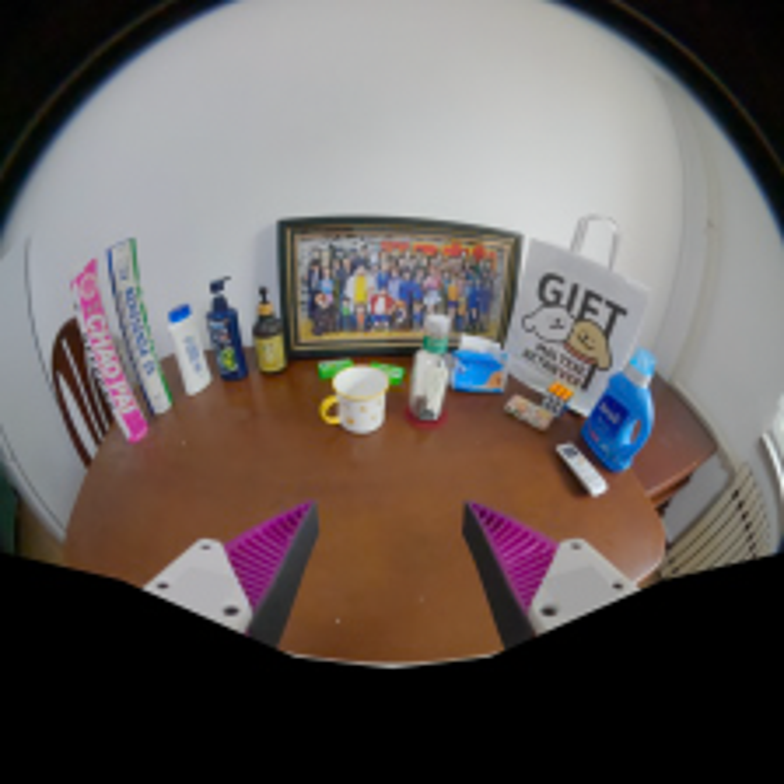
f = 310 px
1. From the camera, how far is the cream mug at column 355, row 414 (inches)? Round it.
20 inches.
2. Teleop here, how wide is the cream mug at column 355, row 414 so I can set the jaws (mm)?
100 millimetres.
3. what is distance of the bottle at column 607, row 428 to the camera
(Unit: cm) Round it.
49 centimetres.
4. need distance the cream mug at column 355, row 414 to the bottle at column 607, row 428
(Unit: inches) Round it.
19 inches.
